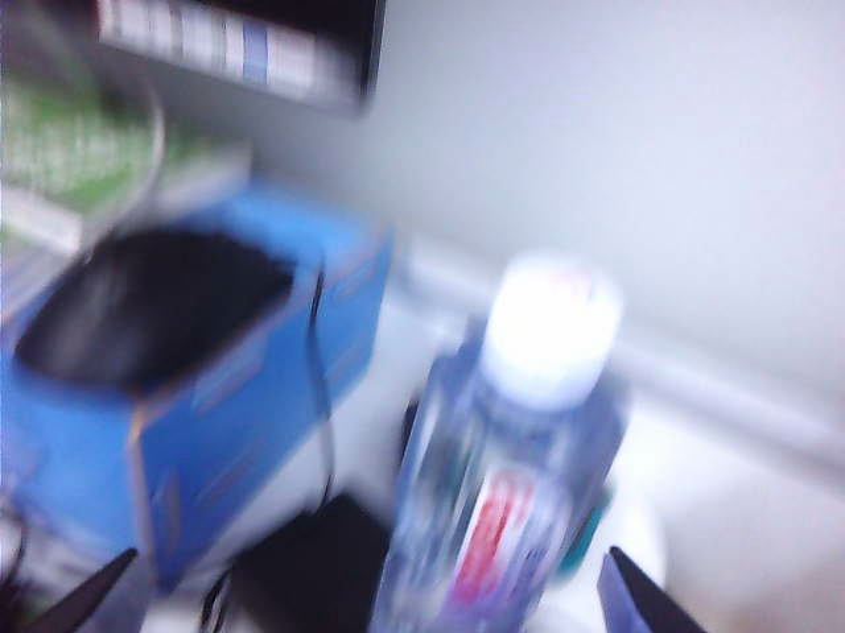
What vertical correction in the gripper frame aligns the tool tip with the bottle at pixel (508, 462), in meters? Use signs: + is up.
-0.033

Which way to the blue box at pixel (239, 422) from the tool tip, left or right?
left

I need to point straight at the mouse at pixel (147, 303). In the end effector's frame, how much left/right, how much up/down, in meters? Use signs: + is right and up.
[-0.109, -0.042]

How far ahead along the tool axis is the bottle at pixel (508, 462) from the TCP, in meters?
0.052

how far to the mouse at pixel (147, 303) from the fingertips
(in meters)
0.187

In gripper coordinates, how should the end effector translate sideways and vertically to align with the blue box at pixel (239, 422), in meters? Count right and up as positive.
[-0.086, -0.113]

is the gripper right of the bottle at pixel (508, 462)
No.

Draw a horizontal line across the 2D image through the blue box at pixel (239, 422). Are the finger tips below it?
Yes.

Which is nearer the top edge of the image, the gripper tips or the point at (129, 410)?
The point at (129, 410).

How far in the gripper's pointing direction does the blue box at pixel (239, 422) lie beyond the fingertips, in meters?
0.155

